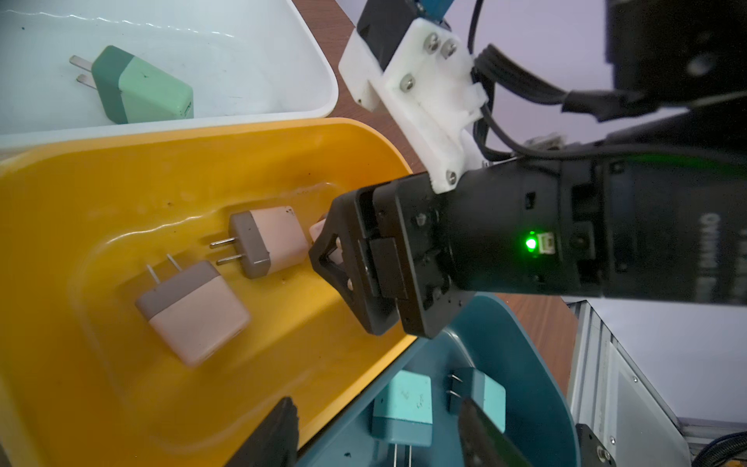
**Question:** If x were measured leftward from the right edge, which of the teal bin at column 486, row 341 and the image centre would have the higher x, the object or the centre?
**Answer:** the centre

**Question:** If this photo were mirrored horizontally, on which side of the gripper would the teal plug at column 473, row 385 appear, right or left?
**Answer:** left

